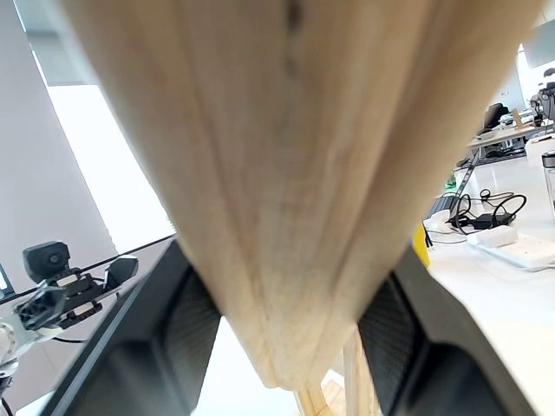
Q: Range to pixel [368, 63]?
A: Looks like 3.8 cm.
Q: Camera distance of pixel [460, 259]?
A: 67.7 cm or so.
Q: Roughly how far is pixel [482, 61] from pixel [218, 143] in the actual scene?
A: I'd say 4.3 cm.
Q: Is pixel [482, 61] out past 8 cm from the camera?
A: no
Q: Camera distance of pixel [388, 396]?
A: Looks like 6.5 cm.
